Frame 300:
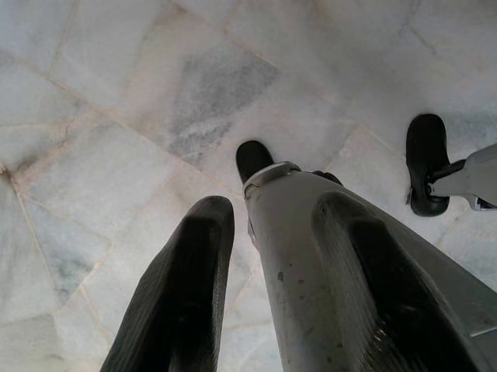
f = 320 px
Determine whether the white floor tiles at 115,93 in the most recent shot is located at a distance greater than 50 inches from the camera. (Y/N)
N
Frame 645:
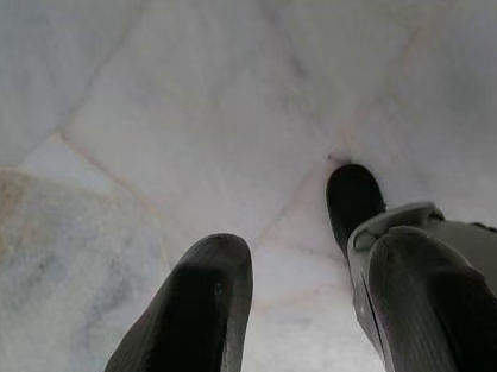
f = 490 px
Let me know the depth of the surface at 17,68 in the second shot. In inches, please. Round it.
It's about 28 inches away.
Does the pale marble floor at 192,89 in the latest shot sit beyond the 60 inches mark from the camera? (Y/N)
N
